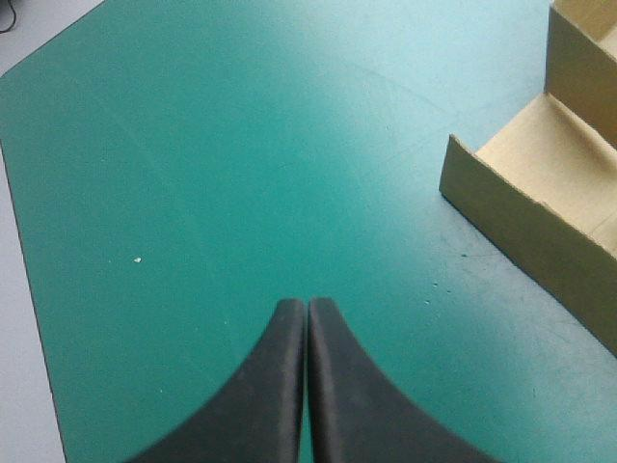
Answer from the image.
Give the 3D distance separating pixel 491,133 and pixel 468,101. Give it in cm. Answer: ~3.2 centimetres
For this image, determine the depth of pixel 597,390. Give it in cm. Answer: ~30.6 centimetres
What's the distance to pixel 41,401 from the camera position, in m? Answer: ~0.460 metres
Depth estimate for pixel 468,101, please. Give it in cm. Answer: ~37.4 centimetres
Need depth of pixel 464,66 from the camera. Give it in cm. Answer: ~38.1 centimetres
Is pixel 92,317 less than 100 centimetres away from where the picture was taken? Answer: Yes
